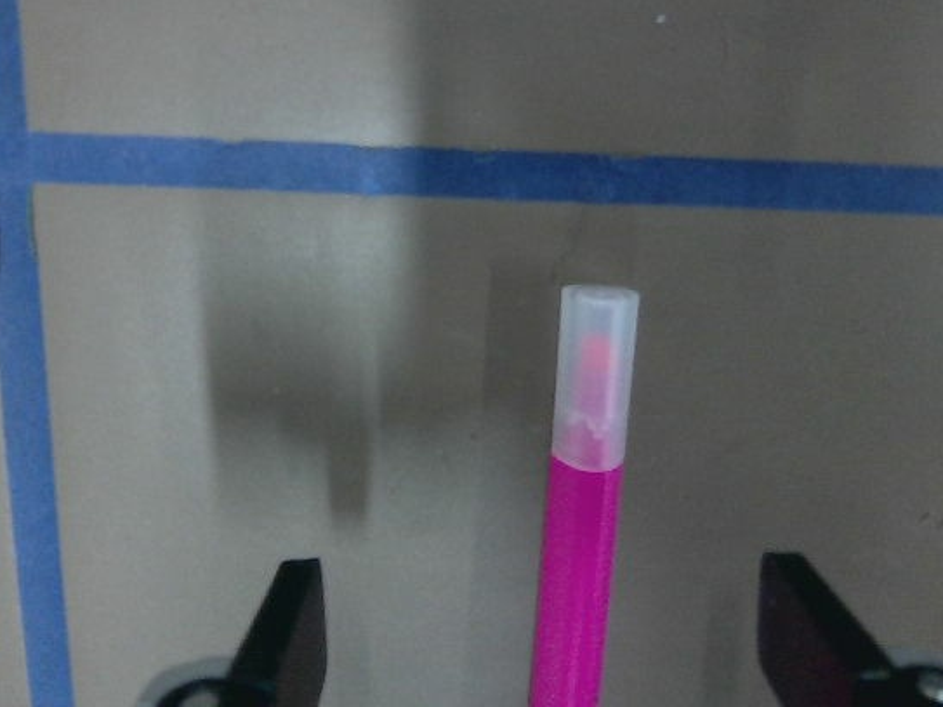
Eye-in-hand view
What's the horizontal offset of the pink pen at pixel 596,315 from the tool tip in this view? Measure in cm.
About 1.2 centimetres right, I think.
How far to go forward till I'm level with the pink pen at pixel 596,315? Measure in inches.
That'd be 0.4 inches.
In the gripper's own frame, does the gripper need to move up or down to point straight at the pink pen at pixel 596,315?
You'd move up.
